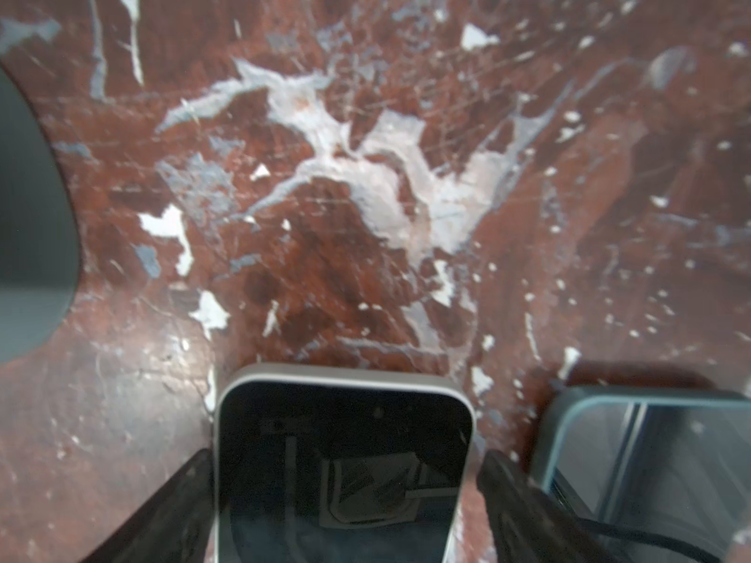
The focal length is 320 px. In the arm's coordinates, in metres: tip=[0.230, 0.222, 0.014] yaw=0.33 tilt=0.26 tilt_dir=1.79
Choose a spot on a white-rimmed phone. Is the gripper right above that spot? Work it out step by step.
White-rimmed phone: at (343, 463)
Spot straight below the gripper: (341, 465)
Error right in the image ≈ 0.001 m
Error up in the image ≈ 0.002 m
Image right, in the arm's axes = (cos(yaw), sin(yaw)) = (cos(0.33), sin(0.33)) = (0.946, 0.324)
Image up, in the arm's axes = (-sin(yaw), cos(yaw)) = (-0.324, 0.946)
Move = error right · image right + error up · image up = 0.001 · (0.946, 0.324) + 0.002 · (-0.324, 0.946) = (0.000, 0.002) m
Target = tip + move = (0.230, 0.222) + (0.000, 0.002) = (0.230, 0.224) m
Distance to move = √(0.000² + 0.002²) = 0.002 m
Lined up (within 0.02 m)? 0.002 < 0.02, so yes
